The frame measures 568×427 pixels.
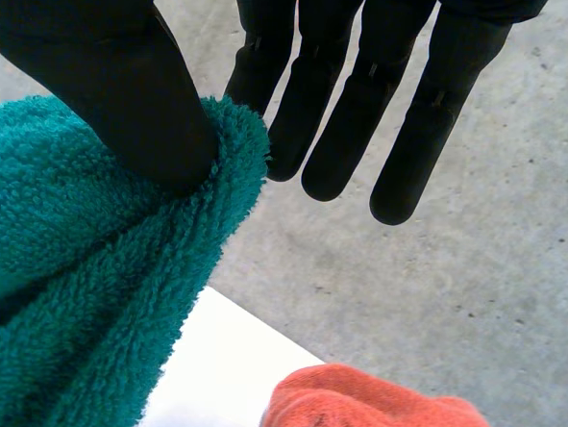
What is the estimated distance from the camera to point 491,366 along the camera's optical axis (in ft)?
2.073

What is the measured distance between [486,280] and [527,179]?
0.561ft

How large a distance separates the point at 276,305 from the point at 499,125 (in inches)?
18.47

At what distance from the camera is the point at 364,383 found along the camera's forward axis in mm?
359

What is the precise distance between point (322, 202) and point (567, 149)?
0.380 meters

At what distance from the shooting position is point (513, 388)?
629 millimetres

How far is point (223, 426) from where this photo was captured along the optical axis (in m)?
0.398

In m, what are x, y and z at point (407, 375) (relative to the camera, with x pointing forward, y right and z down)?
(0.656, 0.213, 0.279)

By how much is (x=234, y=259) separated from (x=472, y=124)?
1.485 ft

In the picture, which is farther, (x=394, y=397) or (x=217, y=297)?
(x=217, y=297)

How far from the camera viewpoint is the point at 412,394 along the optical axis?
13.55 inches

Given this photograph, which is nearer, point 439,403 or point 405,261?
point 439,403

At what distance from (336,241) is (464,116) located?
0.932 feet

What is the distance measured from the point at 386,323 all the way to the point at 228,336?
0.271 metres

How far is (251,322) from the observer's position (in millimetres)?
660

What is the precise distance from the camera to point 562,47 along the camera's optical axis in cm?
56.8

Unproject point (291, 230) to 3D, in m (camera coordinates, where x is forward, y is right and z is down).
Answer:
(0.662, 0.013, 0.029)

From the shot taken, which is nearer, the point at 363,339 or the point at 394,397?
the point at 394,397

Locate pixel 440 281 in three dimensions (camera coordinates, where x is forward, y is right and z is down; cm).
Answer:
(63.1, 25.9, 11.2)

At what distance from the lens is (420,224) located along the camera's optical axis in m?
0.627

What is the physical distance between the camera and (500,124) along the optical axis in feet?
1.941
